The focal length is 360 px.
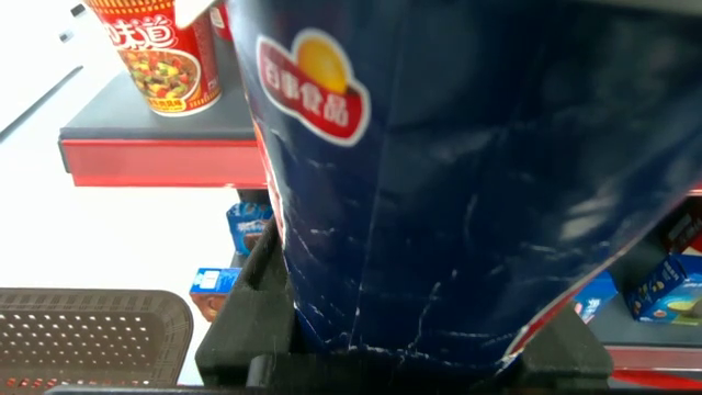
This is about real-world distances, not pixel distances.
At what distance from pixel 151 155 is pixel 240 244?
389 millimetres

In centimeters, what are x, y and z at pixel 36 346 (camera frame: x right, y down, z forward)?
(-23.6, 10.6, 26.6)

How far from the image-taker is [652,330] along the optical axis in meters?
0.604

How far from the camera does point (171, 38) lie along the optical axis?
0.259 m

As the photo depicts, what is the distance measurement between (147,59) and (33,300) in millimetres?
183

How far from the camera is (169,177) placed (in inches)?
11.65

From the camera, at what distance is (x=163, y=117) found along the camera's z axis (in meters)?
0.299

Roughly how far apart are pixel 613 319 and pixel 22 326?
759 mm

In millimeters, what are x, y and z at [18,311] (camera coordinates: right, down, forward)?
(-227, 74, 243)

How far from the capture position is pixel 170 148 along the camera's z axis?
11.19 inches

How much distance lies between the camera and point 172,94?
11.33 inches

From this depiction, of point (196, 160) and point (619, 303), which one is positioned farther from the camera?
point (619, 303)

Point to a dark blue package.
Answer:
(461, 165)

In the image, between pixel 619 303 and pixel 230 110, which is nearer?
pixel 230 110

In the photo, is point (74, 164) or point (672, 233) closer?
point (74, 164)

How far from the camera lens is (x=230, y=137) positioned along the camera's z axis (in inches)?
11.16

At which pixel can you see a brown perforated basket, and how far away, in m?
(89,328), 0.252 m

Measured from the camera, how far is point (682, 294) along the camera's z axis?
562 millimetres

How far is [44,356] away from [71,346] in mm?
29
